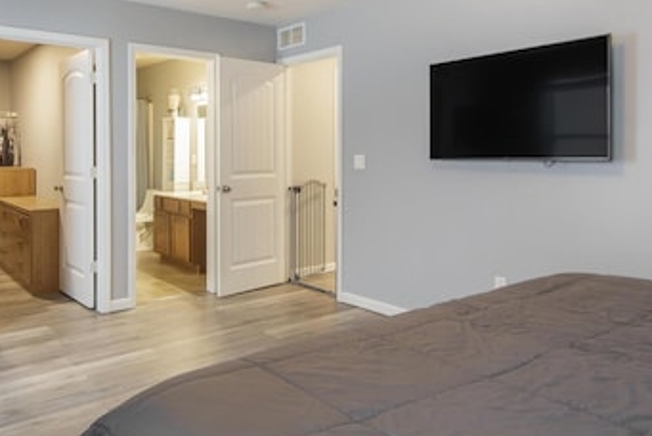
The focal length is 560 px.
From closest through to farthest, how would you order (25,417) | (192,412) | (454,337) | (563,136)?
1. (192,412)
2. (454,337)
3. (25,417)
4. (563,136)

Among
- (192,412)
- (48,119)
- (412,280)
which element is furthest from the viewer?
(48,119)

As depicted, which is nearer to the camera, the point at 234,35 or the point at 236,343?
the point at 236,343

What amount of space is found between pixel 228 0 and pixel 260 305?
7.83ft

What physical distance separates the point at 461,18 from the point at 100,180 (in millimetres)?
2799

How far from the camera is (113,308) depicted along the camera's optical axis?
13.9 ft

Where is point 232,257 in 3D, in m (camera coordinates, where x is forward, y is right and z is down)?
(4.77, -0.81, 0.32)

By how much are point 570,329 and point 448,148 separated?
2.06 m

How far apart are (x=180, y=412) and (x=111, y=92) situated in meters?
3.41

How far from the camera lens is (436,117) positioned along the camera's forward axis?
3674 mm

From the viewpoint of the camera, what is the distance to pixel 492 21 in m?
3.43

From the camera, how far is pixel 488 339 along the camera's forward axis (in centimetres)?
160

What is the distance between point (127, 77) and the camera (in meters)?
4.08

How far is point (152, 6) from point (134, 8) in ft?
0.47

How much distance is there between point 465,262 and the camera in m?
3.73

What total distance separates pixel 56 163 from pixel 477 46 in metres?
4.10

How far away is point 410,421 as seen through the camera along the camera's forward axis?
3.70 ft

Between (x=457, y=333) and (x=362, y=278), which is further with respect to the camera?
(x=362, y=278)

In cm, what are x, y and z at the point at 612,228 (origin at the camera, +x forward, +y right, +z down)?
(308, 146, 4)

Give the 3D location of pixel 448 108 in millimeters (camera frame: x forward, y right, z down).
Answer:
(3601, 764, -708)

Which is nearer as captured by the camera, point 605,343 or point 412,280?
point 605,343

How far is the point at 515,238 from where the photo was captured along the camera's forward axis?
3.48 m

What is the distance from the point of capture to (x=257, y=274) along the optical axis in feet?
16.4
